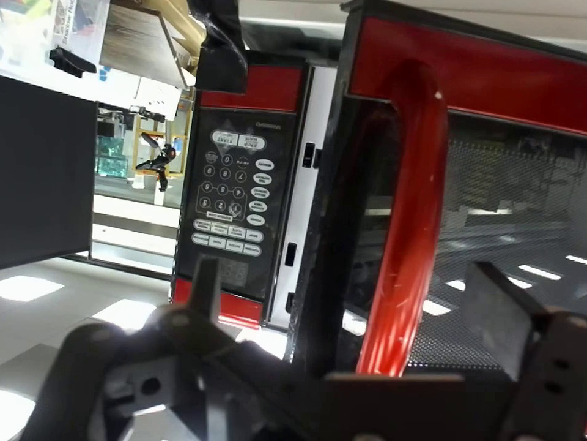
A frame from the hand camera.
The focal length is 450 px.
<question>Does this frame include the red handle? Write 1 for yes and 0 for no.</question>
<answer>1</answer>
<question>Is pixel (395, 81) more distant from the camera than 5 in? Write 1 for yes and 0 for no.</question>
<answer>1</answer>
